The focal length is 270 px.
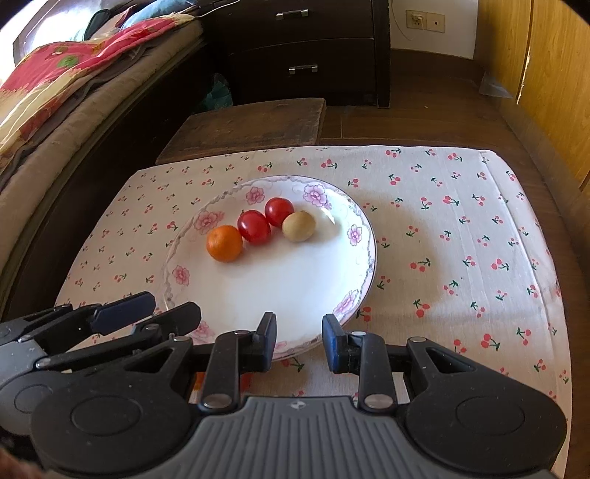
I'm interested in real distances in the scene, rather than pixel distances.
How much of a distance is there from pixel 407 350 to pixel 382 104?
935mm

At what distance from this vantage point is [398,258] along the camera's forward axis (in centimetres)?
23.5

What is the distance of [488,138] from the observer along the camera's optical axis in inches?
26.87

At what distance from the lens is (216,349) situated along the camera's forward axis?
8.3 cm

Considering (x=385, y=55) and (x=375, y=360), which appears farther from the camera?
(x=385, y=55)

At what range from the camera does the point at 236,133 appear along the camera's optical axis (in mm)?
399

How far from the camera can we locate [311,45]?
65.3 cm

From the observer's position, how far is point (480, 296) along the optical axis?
0.195 metres

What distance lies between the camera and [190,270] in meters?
0.247

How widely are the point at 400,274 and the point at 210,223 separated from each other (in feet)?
0.627

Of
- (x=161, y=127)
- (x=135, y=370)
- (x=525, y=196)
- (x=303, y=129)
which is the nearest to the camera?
(x=135, y=370)

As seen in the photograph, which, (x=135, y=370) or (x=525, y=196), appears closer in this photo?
(x=135, y=370)

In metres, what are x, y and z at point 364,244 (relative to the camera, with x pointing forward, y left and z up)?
(0.216, -0.054, 0.009)

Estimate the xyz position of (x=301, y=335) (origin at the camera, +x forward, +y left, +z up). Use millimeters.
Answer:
(198, -3, -59)

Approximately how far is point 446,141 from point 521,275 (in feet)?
2.196

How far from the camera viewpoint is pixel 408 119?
767mm

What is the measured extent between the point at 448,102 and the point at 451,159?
0.796 metres
